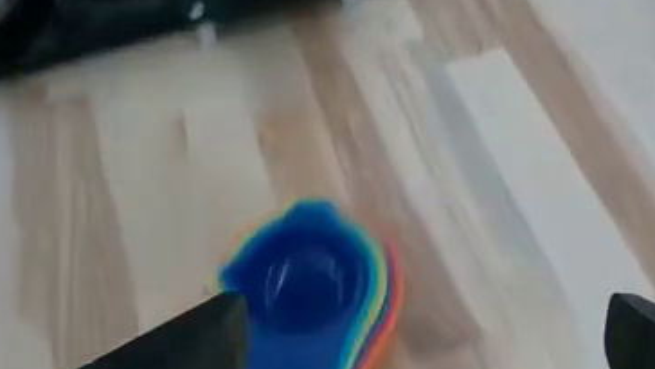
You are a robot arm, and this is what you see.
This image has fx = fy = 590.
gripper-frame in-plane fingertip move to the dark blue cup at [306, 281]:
left by 4.1 cm and down by 5.3 cm
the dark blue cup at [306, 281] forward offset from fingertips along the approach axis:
12.3 cm
